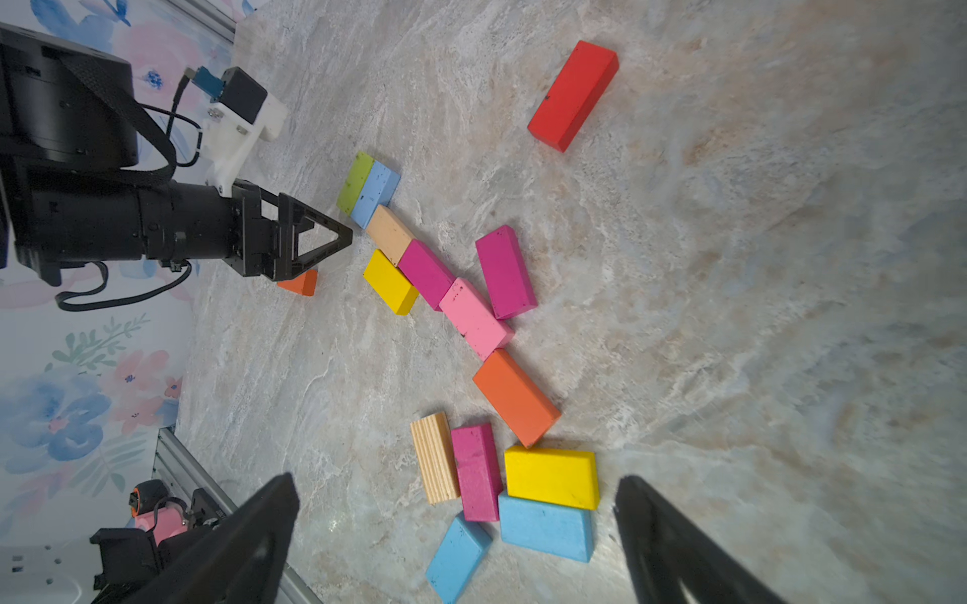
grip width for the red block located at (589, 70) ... 33 mm
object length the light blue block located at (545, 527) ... 60 mm
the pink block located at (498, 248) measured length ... 63 mm
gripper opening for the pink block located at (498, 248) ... 32 mm
